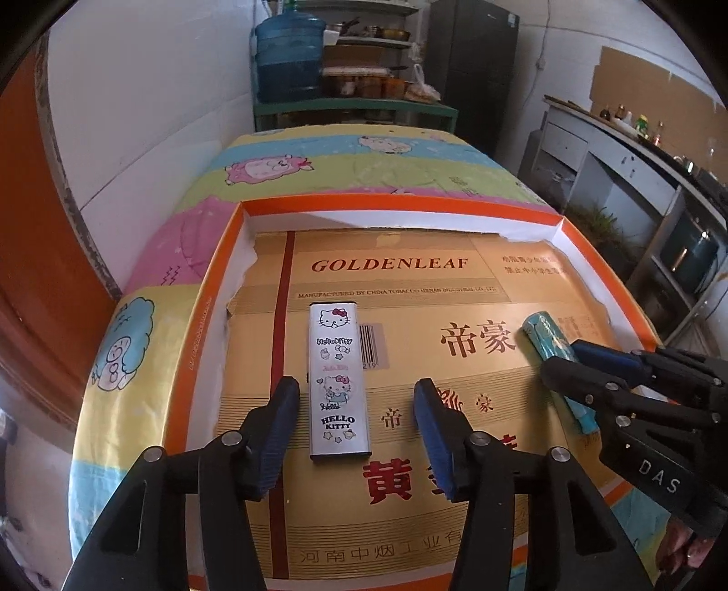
Input: Can I get the width of the silver Hello Kitty lighter @ [340, 425] (cm)? Digits only.
Output: 2.3
